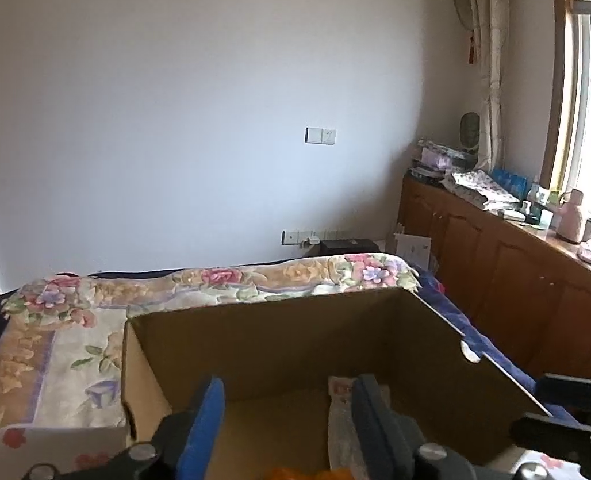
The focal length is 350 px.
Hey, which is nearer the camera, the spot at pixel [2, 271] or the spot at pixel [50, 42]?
the spot at pixel [50, 42]

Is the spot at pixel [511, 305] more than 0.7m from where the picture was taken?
yes

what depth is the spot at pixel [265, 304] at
0.34m

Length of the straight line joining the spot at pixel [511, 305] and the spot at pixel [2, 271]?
2.73m

